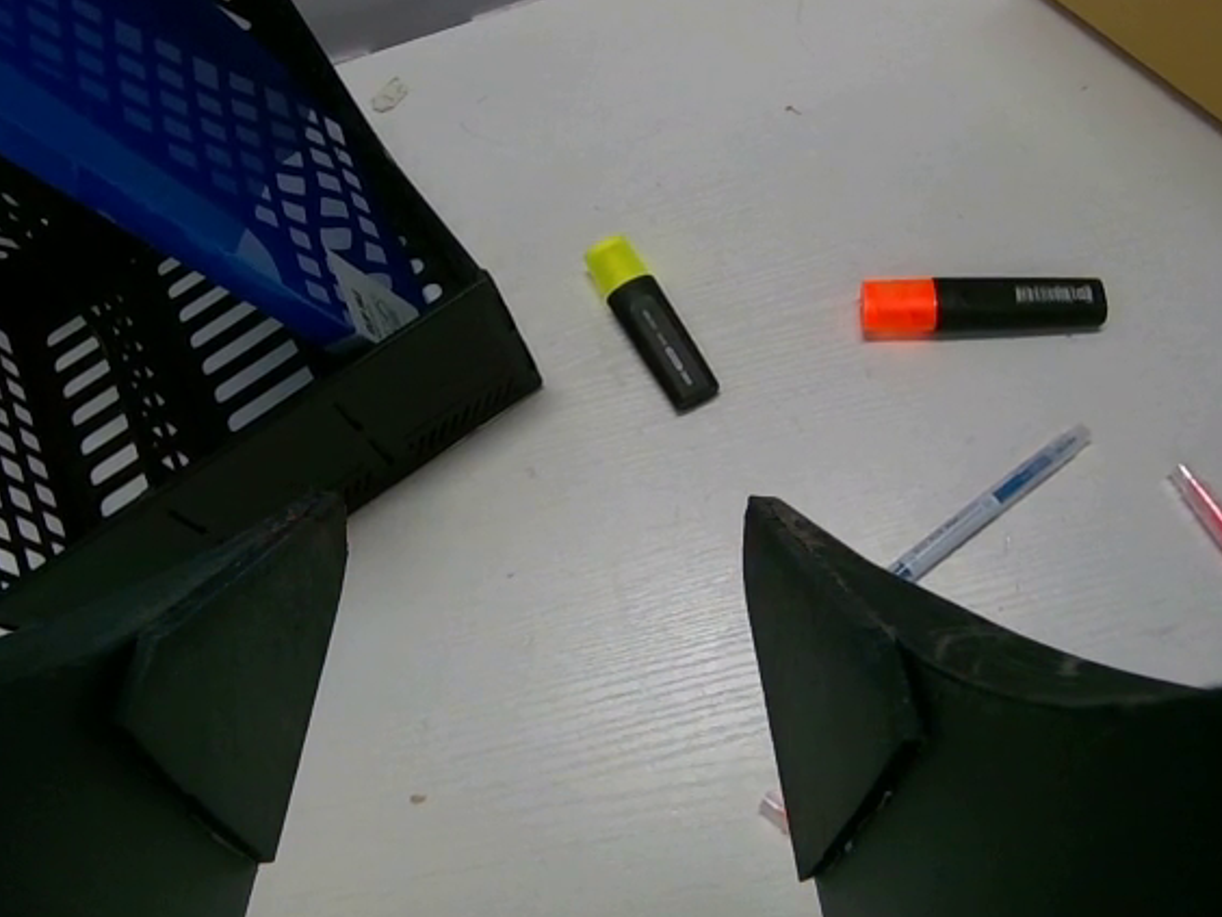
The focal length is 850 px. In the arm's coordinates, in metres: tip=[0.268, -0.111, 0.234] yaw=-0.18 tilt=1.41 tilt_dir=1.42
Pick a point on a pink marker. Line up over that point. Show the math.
Pink marker: at (1216, 519)
Where the gripper would land: (668, 736)
Gap right in the image ~ 0.224 m
Gap up in the image ~ 0.073 m
Image right, in the arm's axes = (cos(yaw), sin(yaw)) = (cos(-0.18), sin(-0.18)) = (0.984, -0.179)
Image up, in the arm's axes = (-sin(yaw), cos(yaw)) = (0.179, 0.984)
Move = gap right * image right + gap up * image up = 0.224 * (0.984, -0.179) + 0.073 * (0.179, 0.984) = (0.233, 0.032) m
New position = tip + move = (0.268, -0.111) + (0.233, 0.032) = (0.501, -0.079) m
Distance to move = sqrt(0.233**2 + 0.032**2) = 0.235 m
Lined up to begin with (within 0.02 m)? 0.235 >= 0.02, so no
